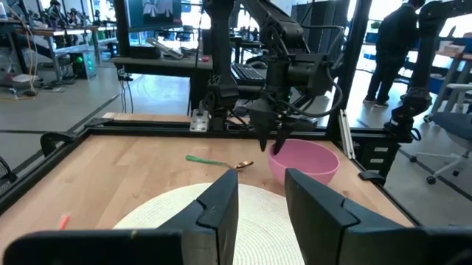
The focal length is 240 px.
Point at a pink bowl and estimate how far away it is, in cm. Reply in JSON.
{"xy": [304, 155], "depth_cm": 57.0}
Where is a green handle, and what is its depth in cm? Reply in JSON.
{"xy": [192, 158], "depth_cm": 59.3}
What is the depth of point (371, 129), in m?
0.807
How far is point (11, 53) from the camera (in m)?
3.904
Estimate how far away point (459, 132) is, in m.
1.898
